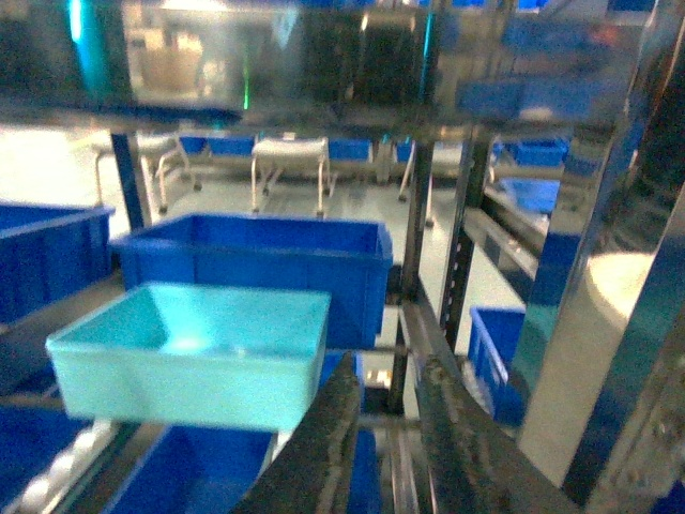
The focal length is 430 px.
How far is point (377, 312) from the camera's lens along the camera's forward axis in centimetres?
75.5

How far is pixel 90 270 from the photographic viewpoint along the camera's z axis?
1002mm

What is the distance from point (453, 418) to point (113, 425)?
0.588 metres

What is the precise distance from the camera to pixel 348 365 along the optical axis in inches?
3.72

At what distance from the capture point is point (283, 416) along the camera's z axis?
523mm

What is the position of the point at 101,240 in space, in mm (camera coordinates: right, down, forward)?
(-604, -60, 1033)

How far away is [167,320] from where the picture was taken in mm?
743

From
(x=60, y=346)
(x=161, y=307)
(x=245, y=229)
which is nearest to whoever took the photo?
(x=60, y=346)

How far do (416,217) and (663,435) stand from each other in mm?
736

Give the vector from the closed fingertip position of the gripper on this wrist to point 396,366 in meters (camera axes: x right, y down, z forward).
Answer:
(0.113, 0.250, 1.050)

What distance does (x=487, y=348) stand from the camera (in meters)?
1.130

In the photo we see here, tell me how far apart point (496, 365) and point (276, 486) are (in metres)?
1.080

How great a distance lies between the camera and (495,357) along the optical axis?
1.070m

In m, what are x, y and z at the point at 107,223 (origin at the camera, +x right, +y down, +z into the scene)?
(-0.602, -0.104, 1.057)

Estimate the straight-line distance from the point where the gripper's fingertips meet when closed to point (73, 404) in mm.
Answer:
580

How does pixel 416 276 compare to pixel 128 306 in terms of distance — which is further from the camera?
pixel 416 276

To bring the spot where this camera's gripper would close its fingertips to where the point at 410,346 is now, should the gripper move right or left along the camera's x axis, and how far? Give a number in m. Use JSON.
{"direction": "right", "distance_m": 0.104}

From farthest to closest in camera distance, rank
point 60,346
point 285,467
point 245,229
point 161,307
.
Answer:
point 245,229, point 161,307, point 60,346, point 285,467

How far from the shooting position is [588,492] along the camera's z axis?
0.336m

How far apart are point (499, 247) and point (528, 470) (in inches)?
25.41

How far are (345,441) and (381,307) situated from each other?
0.689 m

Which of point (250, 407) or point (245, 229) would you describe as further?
point (245, 229)

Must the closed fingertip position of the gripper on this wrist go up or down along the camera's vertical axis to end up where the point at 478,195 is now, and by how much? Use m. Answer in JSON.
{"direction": "up", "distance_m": 0.171}

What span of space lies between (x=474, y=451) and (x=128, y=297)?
714 millimetres

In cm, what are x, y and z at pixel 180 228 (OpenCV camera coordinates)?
(-38.8, -8.3, 97.5)

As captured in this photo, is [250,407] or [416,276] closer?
[250,407]

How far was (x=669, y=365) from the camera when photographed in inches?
10.59
